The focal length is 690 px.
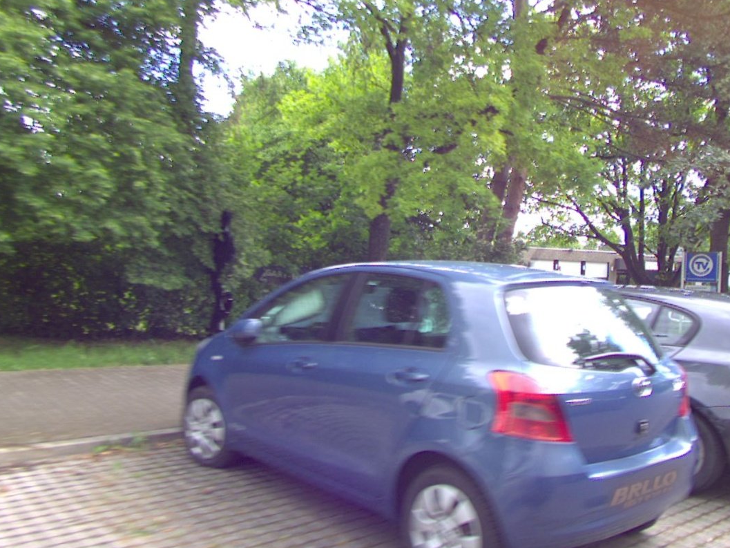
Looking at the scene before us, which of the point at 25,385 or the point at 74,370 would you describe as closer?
the point at 25,385

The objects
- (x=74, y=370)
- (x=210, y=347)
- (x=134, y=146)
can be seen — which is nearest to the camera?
(x=210, y=347)

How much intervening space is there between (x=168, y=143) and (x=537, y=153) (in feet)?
20.0

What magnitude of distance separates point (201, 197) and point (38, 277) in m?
4.55

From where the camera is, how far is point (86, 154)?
8669 mm

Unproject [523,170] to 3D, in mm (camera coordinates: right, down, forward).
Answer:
(4068, -2544, 17513)

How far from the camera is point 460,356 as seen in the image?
125 inches

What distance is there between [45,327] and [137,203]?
487cm

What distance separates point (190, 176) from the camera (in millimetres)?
11228

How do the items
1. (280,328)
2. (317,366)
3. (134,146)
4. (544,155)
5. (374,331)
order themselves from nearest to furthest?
(317,366), (374,331), (280,328), (134,146), (544,155)

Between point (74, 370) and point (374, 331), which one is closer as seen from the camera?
point (374, 331)

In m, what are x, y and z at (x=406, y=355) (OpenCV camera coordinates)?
(0.21, 0.39, 3.42)

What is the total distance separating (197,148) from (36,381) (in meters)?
5.34

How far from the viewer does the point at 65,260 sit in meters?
13.6

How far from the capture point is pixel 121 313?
1331 centimetres

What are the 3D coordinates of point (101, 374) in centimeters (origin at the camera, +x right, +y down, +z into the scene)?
(-303, 112, 796)

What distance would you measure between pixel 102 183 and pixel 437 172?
5469 millimetres

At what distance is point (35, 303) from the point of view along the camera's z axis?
13.2 meters

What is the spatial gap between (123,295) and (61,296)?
116 cm

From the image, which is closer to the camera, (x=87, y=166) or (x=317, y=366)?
(x=317, y=366)

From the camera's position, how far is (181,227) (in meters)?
11.1

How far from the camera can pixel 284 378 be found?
13.5 ft

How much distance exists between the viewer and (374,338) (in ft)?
12.0
